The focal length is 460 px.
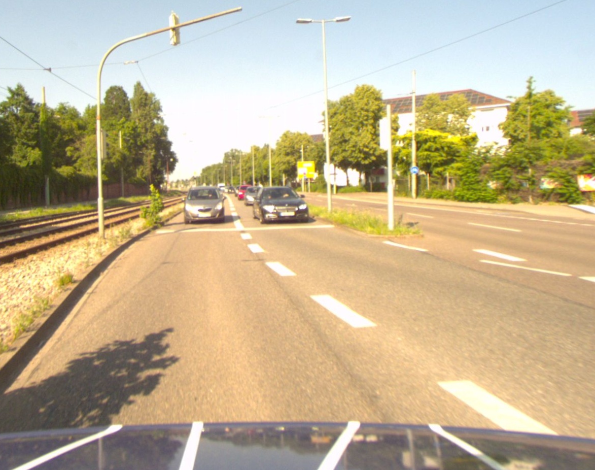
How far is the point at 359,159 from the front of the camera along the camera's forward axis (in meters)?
66.3

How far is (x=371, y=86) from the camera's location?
68.1 meters

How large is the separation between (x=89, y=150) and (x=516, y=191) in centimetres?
4987

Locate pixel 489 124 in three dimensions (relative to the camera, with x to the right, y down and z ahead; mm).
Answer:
(30643, -18825, 84987)

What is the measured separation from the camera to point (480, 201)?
33566 millimetres

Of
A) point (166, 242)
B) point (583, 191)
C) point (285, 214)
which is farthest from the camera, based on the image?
point (583, 191)

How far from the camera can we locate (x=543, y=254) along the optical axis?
11325 mm

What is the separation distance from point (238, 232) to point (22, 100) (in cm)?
6643

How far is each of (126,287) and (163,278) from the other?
0.93 m

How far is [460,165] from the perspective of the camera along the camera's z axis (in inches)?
1649

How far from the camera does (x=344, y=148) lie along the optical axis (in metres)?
67.9

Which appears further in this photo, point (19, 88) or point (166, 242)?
point (19, 88)

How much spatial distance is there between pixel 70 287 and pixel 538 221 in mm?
19107

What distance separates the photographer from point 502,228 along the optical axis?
57.1 feet

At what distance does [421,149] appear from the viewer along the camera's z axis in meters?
41.6

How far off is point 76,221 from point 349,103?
5399cm

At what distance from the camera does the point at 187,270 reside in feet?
29.7

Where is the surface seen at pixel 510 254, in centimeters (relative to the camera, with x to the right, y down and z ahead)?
(442, 36, 1149)

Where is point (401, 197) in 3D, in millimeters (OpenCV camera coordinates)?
(8885, -3615, 45632)

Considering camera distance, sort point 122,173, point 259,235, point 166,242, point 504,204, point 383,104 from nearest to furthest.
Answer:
point 166,242
point 259,235
point 504,204
point 122,173
point 383,104

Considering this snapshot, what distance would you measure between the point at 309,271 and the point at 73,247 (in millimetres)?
7194

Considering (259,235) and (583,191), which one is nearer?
(259,235)

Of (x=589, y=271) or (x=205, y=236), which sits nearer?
(x=589, y=271)
